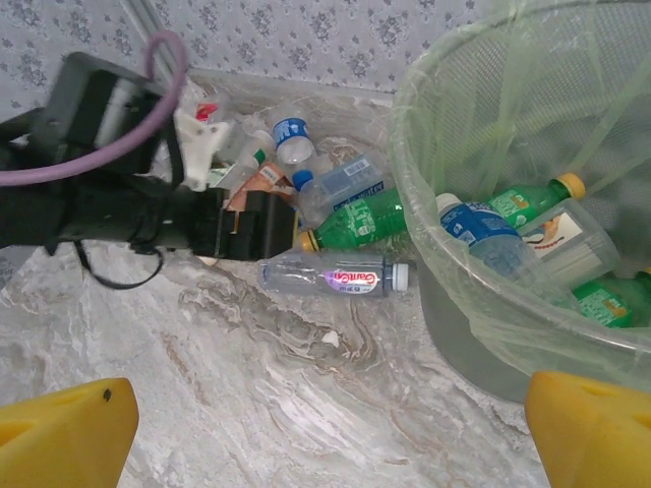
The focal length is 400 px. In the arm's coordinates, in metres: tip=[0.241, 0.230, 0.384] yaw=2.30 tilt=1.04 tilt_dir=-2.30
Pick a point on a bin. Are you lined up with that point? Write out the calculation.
Bin: pixel (477, 336)
Where the gripper would land if lowered straight down: (405, 478)
Offset right in the picture ≈ 0.060 m
Offset up in the picture ≈ 0.063 m
Picture right, in the arm's axes = (cos(yaw), sin(yaw)) = (cos(2.30), sin(2.30)) = (-0.666, 0.746)
Picture up, in the arm's axes = (-sin(yaw), cos(yaw)) = (-0.746, -0.666)
Move = offset right × picture right + offset up × picture up = 0.060 × (-0.666, 0.746) + 0.063 × (-0.746, -0.666) = (-0.087, 0.003) m
Goal = tip + move = (0.241, 0.230) + (-0.087, 0.003) = (0.154, 0.233) m
Length of the move = √((-0.087)² + 0.003²) = 0.087 m
Lined up (within 0.02 m)? 0.087 ≥ 0.02, so no
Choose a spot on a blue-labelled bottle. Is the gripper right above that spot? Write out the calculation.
Blue-labelled bottle: pixel (477, 230)
Where the gripper would land if lowered straight down: (405, 478)
Offset right in the picture ≈ 0.083 m
Offset up in the picture ≈ 0.155 m
Picture right, in the arm's axes = (cos(yaw), sin(yaw)) = (cos(2.30), sin(2.30)) = (-0.666, 0.746)
Picture up, in the arm's axes = (-sin(yaw), cos(yaw)) = (-0.746, -0.666)
Move = offset right × picture right + offset up × picture up = 0.083 × (-0.666, 0.746) + 0.155 × (-0.746, -0.666) = (-0.171, -0.041) m
Goal = tip + move = (0.241, 0.230) + (-0.171, -0.041) = (0.070, 0.189) m
Length of the move = √((-0.171)² + (-0.041)²) = 0.176 m
Lined up (within 0.02 m)? 0.176 ≥ 0.02, so no
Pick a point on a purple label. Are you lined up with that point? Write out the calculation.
Purple label: pixel (336, 278)
Where the gripper would land if lowered straight down: (405, 478)
Offset right in the picture ≈ -0.053 m
Offset up in the picture ≈ 0.202 m
Picture right, in the arm's axes = (cos(yaw), sin(yaw)) = (cos(2.30), sin(2.30)) = (-0.666, 0.746)
Picture up, in the arm's axes = (-sin(yaw), cos(yaw)) = (-0.746, -0.666)
Move = offset right × picture right + offset up × picture up = -0.053 × (-0.666, 0.746) + 0.202 × (-0.746, -0.666) = (-0.115, -0.174) m
Goal = tip + move = (0.241, 0.230) + (-0.115, -0.174) = (0.126, 0.056) m
Length of the move = √((-0.115)² + (-0.174)²) = 0.209 m
Lined up (within 0.02 m)? 0.209 ≥ 0.02, so no
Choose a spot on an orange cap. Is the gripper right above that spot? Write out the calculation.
Orange cap: pixel (308, 241)
Where the gripper would land if lowered straight down: (405, 478)
Offset right in the picture ≈ -0.088 m
Offset up in the picture ≈ 0.262 m
Picture right, in the arm's axes = (cos(yaw), sin(yaw)) = (cos(2.30), sin(2.30)) = (-0.666, 0.746)
Picture up, in the arm's axes = (-sin(yaw), cos(yaw)) = (-0.746, -0.666)
Move = offset right × picture right + offset up × picture up = -0.088 × (-0.666, 0.746) + 0.262 × (-0.746, -0.666) = (-0.137, -0.240) m
Goal = tip + move = (0.241, 0.230) + (-0.137, -0.240) = (0.104, -0.010) m
Length of the move = √((-0.137)² + (-0.240)²) = 0.276 m
Lined up (within 0.02 m)? 0.276 ≥ 0.02, so no
